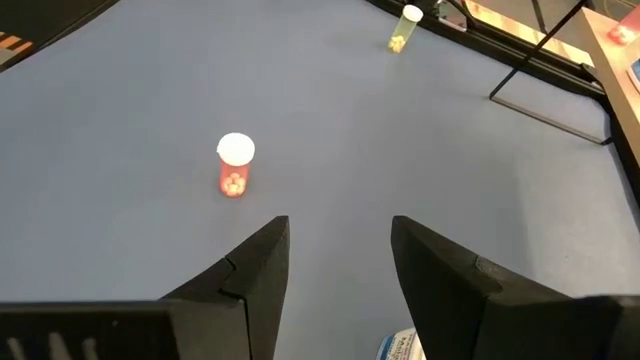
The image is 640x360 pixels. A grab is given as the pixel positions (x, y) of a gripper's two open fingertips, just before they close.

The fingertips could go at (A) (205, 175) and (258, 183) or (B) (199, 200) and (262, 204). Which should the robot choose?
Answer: A

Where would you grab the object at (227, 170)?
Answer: [[204, 166], [263, 171]]

